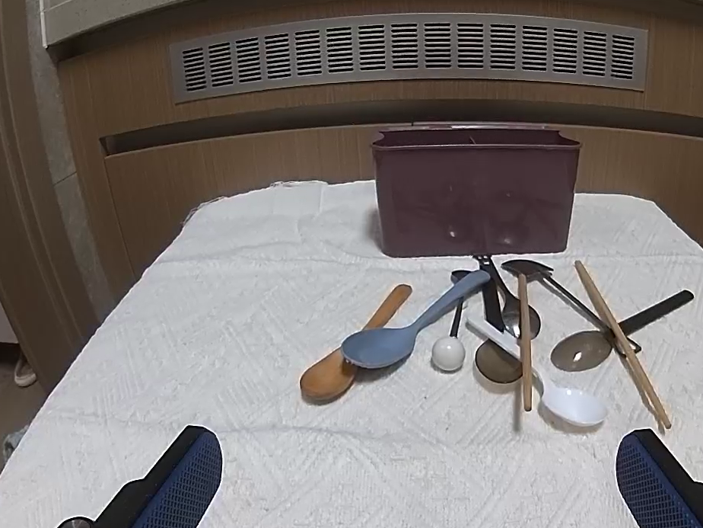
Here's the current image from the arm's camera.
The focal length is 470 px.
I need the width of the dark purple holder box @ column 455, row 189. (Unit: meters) Maybe 0.180 m.
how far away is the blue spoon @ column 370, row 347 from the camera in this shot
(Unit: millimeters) I'd estimate 303 mm.
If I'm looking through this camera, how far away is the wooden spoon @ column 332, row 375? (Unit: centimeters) It's 28.9 cm away.
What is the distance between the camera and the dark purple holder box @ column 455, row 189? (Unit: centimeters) Depth: 40.4 cm.
